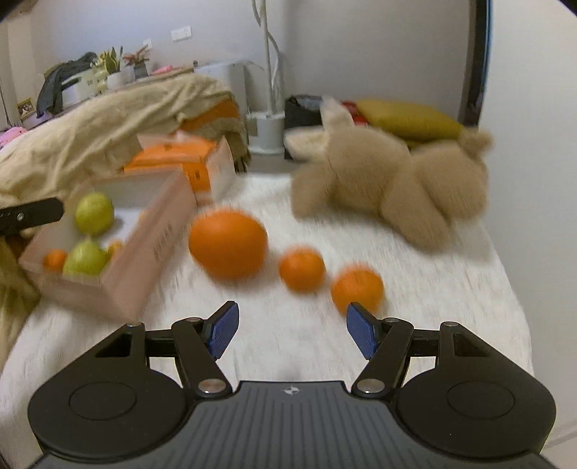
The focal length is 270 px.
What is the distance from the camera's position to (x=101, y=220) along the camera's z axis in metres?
0.310

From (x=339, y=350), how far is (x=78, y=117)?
0.549 meters

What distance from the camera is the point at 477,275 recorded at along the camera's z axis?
24.2 cm

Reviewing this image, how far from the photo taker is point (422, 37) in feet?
3.709

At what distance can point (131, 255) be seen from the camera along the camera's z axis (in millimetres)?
222

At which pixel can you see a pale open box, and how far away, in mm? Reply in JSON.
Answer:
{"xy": [144, 245], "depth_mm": 243}

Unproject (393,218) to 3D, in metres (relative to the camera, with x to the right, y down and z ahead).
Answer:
(0.113, -0.026, 0.282)

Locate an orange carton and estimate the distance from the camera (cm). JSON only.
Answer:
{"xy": [194, 158], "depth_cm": 32.2}

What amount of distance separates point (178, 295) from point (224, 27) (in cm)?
180.2

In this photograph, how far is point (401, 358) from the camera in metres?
0.068

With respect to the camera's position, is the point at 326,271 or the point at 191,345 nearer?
the point at 191,345

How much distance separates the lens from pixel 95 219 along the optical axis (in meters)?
0.301

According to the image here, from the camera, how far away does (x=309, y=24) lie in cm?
122.9

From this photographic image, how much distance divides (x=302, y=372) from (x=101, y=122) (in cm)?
52.3

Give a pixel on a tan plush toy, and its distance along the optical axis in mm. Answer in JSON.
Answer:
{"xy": [393, 184], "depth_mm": 269}

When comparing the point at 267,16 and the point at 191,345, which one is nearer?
the point at 191,345

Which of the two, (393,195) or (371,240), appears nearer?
(393,195)

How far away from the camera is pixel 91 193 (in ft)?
1.116

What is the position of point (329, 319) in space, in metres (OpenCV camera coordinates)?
(0.033, 0.067, 0.228)

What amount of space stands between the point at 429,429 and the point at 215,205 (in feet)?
1.167

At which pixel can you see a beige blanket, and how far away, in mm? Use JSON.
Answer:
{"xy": [108, 122], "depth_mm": 387}
